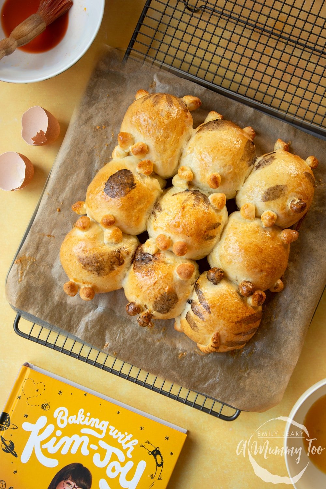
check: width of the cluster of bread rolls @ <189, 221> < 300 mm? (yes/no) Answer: yes
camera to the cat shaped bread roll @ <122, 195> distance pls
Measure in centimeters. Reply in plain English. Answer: Seen from the camera, the cat shaped bread roll @ <122, 195> lies at a depth of 51.1 cm.
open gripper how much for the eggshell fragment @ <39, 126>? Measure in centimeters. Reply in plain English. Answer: The span of the eggshell fragment @ <39, 126> from edge to edge is 4.2 cm.
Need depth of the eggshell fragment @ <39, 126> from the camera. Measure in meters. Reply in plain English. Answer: From where the picture was taken, the eggshell fragment @ <39, 126> is about 0.587 m away.
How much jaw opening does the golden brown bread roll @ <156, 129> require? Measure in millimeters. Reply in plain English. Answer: For the golden brown bread roll @ <156, 129>, the width is 74 mm.
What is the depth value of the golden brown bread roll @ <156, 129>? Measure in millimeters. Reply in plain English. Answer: The golden brown bread roll @ <156, 129> has a depth from the camera of 518 mm.
